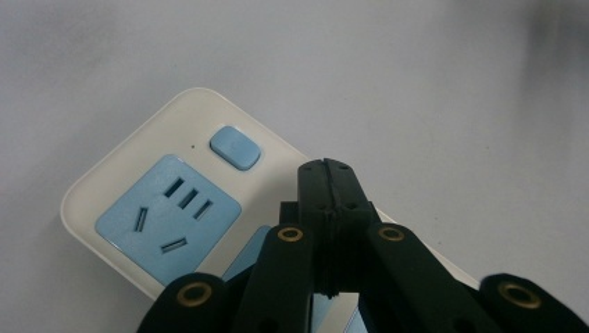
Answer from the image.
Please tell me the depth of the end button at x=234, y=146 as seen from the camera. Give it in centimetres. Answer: 11.5 cm.
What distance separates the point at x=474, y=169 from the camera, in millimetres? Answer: 172 mm.
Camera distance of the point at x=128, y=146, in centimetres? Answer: 10.8 cm.
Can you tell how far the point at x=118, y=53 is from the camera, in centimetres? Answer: 15.5 cm.
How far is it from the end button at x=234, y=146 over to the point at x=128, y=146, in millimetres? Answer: 37 mm.
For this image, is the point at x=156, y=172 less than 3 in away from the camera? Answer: Nope.
